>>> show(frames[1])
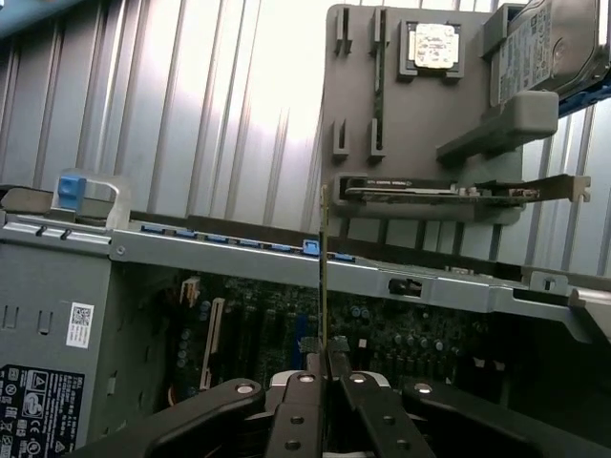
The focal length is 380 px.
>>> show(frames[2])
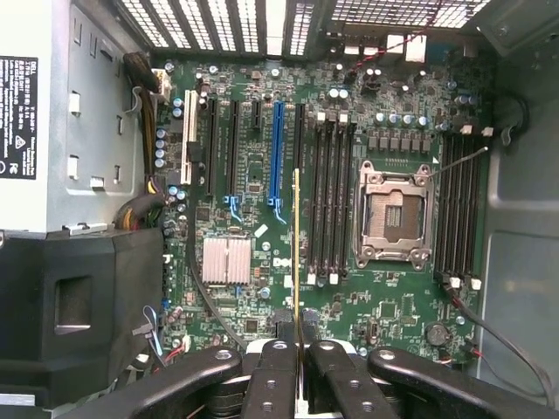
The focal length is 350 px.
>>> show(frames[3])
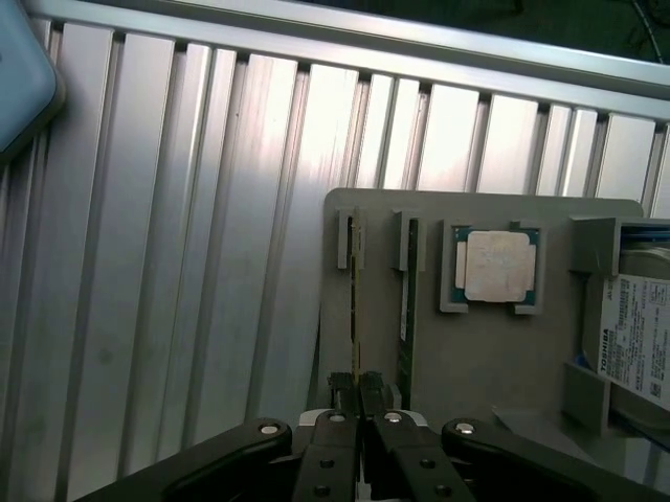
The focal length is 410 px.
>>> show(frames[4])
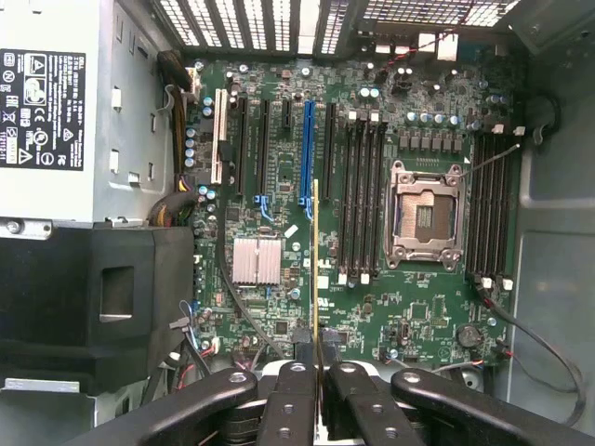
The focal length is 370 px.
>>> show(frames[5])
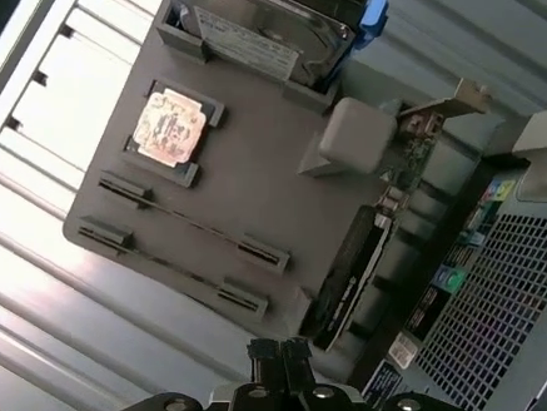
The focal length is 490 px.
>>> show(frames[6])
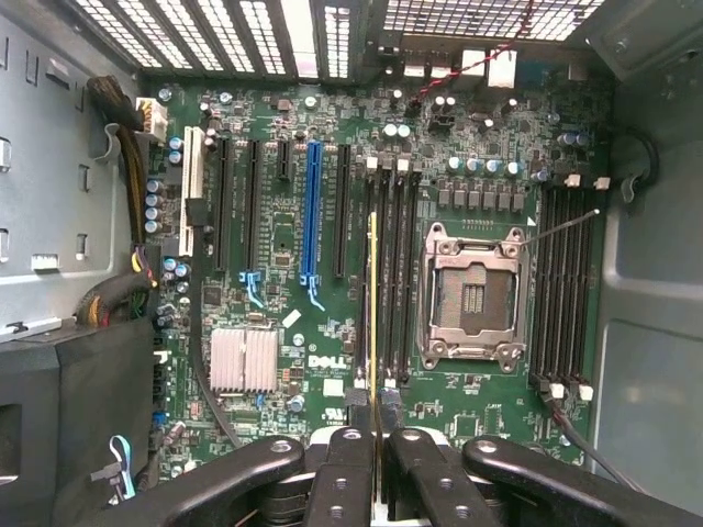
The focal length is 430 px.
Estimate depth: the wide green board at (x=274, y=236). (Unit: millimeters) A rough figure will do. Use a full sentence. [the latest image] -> The camera sees the wide green board at (x=274, y=236) at a depth of 301 mm.
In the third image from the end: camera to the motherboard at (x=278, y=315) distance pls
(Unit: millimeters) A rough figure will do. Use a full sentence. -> The range from the camera to the motherboard at (x=278, y=315) is 352 mm.
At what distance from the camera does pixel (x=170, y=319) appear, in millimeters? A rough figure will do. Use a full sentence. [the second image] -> Pixel (x=170, y=319) lies at roughly 321 mm from the camera.
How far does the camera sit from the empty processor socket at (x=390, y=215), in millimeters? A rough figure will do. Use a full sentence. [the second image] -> Relative to the camera, the empty processor socket at (x=390, y=215) sits at a depth of 330 mm.
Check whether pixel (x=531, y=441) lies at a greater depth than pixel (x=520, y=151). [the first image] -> nope
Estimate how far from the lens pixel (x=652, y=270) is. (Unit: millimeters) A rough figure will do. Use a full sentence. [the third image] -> Pixel (x=652, y=270) lies at roughly 207 mm from the camera.
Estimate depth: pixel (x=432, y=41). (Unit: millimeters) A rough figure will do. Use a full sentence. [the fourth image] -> Pixel (x=432, y=41) sits 305 mm from the camera.
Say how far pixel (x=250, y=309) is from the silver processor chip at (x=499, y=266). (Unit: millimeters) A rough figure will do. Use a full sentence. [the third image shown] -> Pixel (x=250, y=309) and the silver processor chip at (x=499, y=266) sit about 160 mm from each other.
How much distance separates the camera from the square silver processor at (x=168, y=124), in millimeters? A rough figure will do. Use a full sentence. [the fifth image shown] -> In camera coordinates, the square silver processor at (x=168, y=124) has a depth of 344 mm.
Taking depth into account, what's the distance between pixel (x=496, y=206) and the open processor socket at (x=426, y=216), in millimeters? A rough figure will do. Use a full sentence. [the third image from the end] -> The Euclidean distance from pixel (x=496, y=206) to the open processor socket at (x=426, y=216) measures 70 mm.
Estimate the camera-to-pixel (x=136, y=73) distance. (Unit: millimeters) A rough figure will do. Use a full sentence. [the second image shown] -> Pixel (x=136, y=73) has a depth from the camera of 262 mm.
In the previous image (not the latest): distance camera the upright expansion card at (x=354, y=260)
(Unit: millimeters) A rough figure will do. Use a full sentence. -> The upright expansion card at (x=354, y=260) lies at roughly 294 mm from the camera.
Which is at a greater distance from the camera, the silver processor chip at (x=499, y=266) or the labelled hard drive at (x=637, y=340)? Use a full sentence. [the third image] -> Between the silver processor chip at (x=499, y=266) and the labelled hard drive at (x=637, y=340), the one lying at greater depth is the silver processor chip.
